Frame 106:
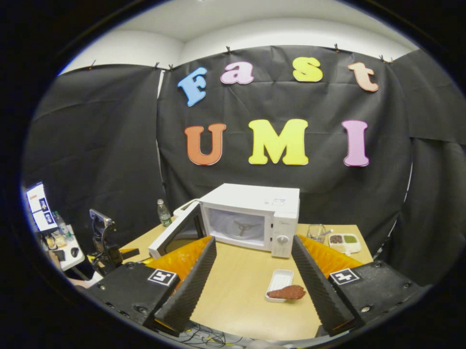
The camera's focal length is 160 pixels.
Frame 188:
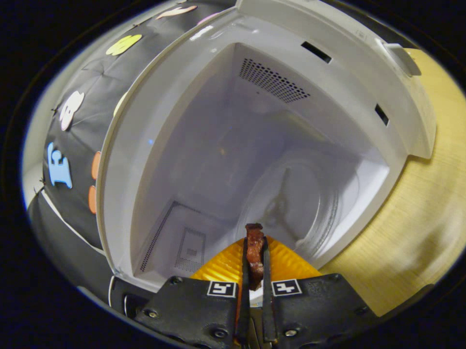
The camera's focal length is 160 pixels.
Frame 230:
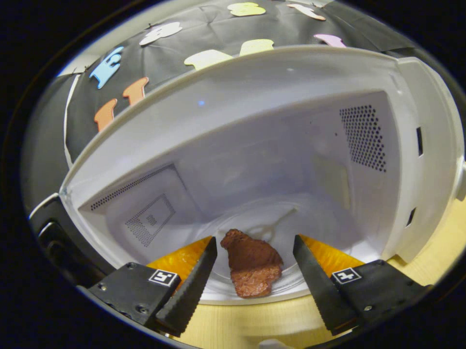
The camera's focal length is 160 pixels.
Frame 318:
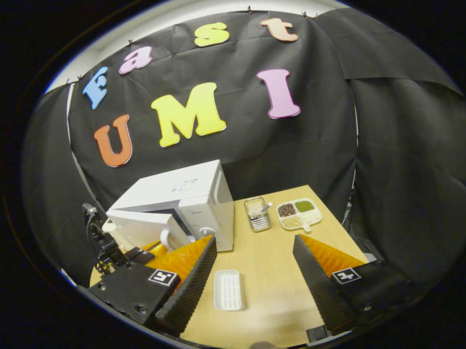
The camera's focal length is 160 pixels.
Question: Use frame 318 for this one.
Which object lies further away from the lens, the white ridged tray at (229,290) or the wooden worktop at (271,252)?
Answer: wooden worktop

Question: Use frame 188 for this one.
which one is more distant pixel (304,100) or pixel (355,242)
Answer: pixel (355,242)

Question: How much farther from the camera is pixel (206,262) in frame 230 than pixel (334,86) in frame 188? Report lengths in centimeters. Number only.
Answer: 4.0

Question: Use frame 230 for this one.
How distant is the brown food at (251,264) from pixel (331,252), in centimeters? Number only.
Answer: 11.5

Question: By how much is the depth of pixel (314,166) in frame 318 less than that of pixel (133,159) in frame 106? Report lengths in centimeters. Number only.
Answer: 15.1

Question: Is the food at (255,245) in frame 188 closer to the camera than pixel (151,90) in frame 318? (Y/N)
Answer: Y.

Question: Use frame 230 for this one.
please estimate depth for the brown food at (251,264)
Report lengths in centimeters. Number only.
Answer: 16.6

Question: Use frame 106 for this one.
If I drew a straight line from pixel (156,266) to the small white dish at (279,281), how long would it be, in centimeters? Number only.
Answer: 51.7

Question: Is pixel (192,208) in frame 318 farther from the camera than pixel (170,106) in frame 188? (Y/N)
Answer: Y.

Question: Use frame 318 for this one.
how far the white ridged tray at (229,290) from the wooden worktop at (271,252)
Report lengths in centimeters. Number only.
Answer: 19.3

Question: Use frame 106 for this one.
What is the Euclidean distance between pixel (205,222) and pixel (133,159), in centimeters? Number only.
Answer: 72.8

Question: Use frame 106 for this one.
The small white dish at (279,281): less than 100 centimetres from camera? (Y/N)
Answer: Y.

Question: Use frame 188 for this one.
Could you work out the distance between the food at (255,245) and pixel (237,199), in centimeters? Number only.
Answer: 29.3

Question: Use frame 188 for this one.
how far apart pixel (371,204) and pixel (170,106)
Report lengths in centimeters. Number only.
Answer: 18.1

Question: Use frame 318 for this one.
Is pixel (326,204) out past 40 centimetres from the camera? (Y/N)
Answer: Y.

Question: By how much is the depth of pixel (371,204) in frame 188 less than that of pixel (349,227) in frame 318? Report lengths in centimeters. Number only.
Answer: 80.8

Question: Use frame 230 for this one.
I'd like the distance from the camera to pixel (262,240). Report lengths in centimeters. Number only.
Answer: 21.9

